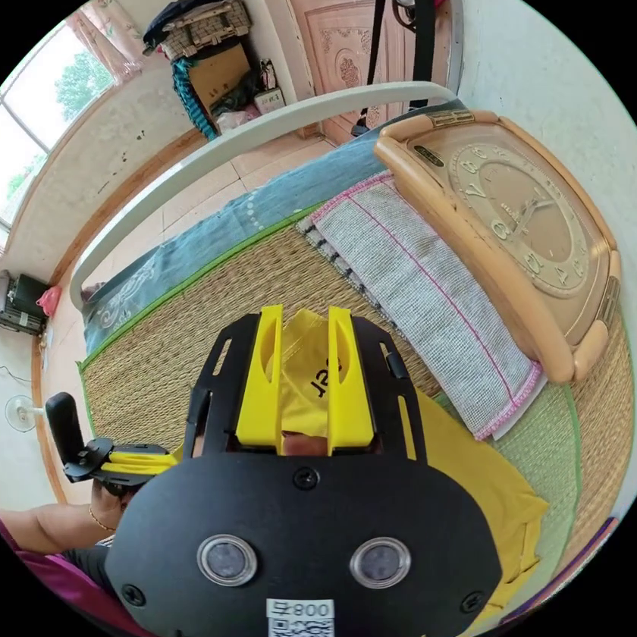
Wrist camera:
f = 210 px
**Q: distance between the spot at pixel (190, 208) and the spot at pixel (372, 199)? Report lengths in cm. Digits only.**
159.5

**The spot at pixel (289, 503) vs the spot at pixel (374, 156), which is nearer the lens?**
spot at pixel (289, 503)

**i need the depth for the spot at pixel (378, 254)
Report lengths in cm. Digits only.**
24.0

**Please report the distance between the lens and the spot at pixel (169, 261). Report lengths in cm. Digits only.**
31.1

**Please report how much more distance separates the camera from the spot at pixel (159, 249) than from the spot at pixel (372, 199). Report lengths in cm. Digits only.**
5.9

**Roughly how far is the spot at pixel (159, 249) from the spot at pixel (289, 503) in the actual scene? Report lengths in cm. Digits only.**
44.5

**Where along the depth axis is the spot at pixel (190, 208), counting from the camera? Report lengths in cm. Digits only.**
128.6

